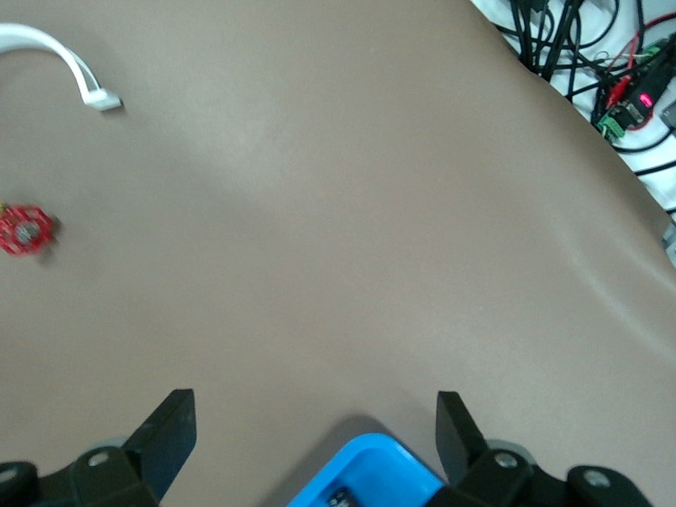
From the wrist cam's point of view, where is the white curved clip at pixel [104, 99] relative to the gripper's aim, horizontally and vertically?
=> left: 9.0 inches; up: 7.8 inches
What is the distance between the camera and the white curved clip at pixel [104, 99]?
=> 16.1 inches
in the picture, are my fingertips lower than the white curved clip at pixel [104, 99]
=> yes
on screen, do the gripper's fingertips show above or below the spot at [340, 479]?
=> above
